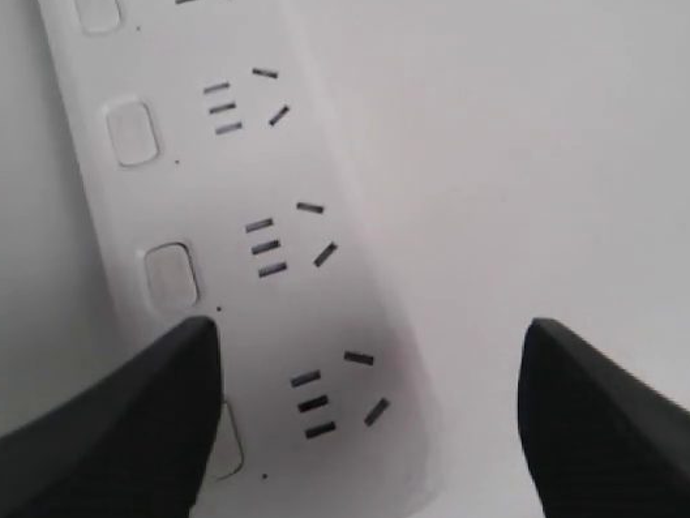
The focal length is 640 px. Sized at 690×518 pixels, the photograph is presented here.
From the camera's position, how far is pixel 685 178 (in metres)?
0.20

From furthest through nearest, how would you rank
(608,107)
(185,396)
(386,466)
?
(608,107)
(386,466)
(185,396)

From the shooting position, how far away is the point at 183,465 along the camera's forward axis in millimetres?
104

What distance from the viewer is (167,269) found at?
0.556 ft

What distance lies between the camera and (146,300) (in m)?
0.17

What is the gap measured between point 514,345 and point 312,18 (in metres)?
0.12

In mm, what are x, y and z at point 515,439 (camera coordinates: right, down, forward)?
(49, 52, 189)

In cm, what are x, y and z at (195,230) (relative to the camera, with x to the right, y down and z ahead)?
(-4.0, -0.8, 17.1)

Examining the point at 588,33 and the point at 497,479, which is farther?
the point at 588,33

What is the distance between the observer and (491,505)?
186mm

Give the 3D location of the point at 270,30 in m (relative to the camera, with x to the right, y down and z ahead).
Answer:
(-0.022, -0.066, 0.183)

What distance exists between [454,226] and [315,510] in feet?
0.30

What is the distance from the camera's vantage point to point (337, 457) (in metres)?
0.16

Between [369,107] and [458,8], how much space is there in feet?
0.16

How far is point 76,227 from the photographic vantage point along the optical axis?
0.651ft

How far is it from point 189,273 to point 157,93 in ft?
0.17

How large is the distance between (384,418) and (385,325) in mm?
23

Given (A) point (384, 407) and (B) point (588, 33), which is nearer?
(A) point (384, 407)

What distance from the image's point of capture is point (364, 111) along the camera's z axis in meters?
0.21

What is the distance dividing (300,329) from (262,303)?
12 millimetres

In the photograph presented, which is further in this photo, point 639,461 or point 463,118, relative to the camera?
point 463,118

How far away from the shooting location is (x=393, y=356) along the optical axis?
16.6cm

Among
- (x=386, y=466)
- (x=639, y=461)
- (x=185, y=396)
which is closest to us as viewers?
(x=639, y=461)
